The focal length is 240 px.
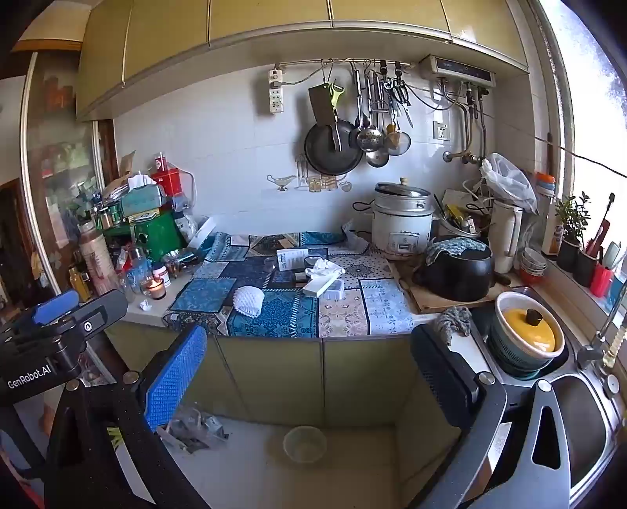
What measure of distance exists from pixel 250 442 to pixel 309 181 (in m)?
1.28

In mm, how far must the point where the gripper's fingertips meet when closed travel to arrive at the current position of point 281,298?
616

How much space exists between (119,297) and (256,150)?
0.98 meters

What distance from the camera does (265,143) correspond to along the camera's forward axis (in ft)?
3.08

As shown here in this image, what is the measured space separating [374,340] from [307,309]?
0.21m

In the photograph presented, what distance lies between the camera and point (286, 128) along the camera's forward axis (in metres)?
0.91

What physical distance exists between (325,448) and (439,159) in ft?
4.41

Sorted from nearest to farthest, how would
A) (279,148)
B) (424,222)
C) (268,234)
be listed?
(424,222), (279,148), (268,234)

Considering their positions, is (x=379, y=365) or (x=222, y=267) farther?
(x=222, y=267)

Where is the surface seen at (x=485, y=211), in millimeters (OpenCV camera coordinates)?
(726, -193, 767)

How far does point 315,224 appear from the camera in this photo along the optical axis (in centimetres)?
108.6

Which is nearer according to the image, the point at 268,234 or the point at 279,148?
the point at 279,148

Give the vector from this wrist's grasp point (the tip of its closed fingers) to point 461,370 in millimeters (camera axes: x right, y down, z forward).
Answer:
(56, 5, -61)

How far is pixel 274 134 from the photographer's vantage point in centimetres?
92.2

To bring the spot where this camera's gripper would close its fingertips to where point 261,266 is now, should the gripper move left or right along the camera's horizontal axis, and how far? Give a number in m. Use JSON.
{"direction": "left", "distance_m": 0.178}

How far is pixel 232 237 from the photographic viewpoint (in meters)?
1.11

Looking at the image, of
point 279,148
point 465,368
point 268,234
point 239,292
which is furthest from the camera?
point 268,234

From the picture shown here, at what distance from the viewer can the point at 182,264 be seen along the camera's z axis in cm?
86.8

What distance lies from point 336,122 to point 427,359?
914mm

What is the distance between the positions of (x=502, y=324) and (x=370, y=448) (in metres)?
0.82

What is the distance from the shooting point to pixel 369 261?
0.91m

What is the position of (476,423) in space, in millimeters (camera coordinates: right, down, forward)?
(52, 50, 46)

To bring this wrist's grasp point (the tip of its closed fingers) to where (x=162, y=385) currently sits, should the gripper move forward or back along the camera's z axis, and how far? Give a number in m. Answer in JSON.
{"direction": "back", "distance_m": 0.062}

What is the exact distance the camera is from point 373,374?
72.0 centimetres

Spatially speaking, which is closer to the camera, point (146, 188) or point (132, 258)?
point (132, 258)

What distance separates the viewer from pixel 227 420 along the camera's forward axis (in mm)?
1017

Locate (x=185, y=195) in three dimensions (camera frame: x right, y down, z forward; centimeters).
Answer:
(-60.0, -31.5, 105.6)
